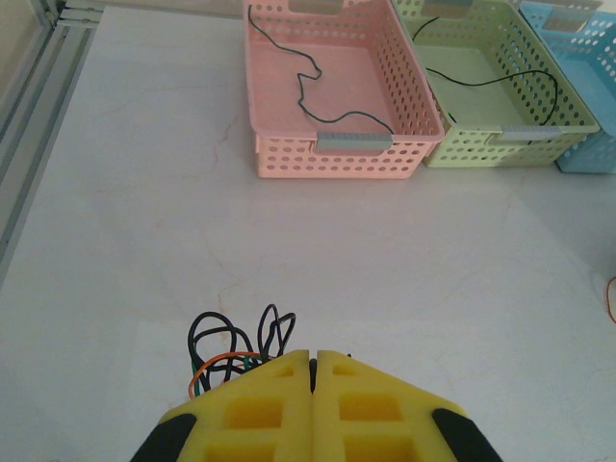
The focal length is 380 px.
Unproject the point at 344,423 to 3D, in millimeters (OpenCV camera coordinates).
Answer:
(6, 32, 61)

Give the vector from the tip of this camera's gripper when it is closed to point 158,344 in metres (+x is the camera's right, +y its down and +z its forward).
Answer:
(-0.134, 0.065, 0.239)

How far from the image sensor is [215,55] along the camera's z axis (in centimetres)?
54.6

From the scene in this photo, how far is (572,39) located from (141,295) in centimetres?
78.7

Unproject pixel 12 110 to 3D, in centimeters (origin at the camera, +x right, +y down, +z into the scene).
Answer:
(-36.4, -14.8, 46.0)

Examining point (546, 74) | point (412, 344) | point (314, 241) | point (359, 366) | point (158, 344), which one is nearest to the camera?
point (359, 366)

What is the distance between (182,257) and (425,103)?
322 millimetres

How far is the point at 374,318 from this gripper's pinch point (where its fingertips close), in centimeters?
29.3

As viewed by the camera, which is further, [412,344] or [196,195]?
[196,195]

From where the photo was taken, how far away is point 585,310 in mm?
415

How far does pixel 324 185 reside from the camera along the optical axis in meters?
0.451

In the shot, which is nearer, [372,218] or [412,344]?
[412,344]

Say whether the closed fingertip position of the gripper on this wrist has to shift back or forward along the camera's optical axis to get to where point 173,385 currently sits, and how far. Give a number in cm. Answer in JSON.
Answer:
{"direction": "forward", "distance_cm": 22.3}

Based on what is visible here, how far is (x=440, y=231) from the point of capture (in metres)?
0.441

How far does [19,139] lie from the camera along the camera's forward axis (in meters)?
0.437

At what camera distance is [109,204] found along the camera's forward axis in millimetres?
396

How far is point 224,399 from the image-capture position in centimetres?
6.9

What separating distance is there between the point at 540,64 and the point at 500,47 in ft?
0.320

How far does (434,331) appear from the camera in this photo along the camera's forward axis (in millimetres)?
376

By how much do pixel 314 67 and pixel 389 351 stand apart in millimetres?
412

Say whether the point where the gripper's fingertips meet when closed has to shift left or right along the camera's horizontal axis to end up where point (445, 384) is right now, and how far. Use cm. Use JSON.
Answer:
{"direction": "right", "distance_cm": 12.6}

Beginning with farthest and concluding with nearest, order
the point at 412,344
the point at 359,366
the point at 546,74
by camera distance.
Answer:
the point at 546,74 → the point at 412,344 → the point at 359,366

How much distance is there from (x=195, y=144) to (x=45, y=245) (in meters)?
0.191

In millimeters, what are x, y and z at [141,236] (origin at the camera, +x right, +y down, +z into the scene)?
(-169, 6, 383)

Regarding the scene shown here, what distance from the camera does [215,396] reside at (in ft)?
0.230

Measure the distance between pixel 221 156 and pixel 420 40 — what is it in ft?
1.332

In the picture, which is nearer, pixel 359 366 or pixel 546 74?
pixel 359 366
